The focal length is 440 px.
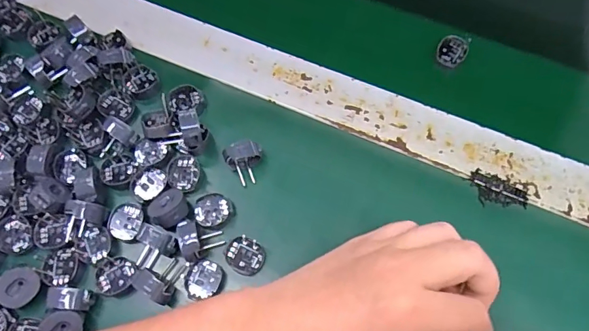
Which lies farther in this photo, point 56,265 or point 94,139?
point 94,139

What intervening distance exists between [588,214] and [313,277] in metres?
0.224

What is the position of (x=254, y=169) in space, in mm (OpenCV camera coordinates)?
(-32, 3, 352)

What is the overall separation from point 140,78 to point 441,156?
0.837 feet

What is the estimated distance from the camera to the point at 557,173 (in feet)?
1.146

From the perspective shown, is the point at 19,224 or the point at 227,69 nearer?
the point at 19,224

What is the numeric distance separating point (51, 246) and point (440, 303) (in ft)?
0.890

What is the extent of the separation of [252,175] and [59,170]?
0.486 feet

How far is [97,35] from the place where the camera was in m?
0.378

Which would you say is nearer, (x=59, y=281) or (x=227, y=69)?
(x=59, y=281)

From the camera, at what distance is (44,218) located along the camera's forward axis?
0.328m

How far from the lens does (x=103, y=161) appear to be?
1.133 feet

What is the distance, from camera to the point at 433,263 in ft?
0.804

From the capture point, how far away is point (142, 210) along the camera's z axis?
0.332 m

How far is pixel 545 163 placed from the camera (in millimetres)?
352

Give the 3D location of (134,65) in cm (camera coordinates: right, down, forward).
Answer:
(-13.4, -8.4, 37.2)

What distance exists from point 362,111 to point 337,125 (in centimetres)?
2.5

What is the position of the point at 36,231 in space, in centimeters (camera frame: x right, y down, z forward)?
(-19.1, 4.9, 32.9)

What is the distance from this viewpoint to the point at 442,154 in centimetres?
35.6

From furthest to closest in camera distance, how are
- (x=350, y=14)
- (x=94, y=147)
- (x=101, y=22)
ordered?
(x=350, y=14) → (x=101, y=22) → (x=94, y=147)

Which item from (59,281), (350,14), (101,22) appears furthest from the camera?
(350,14)

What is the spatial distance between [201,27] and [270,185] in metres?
0.164

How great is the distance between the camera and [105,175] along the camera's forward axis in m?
0.341
